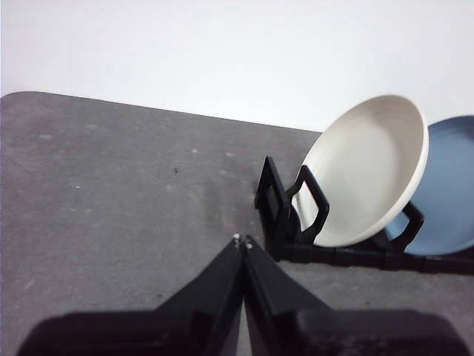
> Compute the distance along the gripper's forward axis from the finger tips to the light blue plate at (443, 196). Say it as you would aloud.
Twenty-nine centimetres
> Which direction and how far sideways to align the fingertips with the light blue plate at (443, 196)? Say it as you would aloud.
Right: twenty-six centimetres
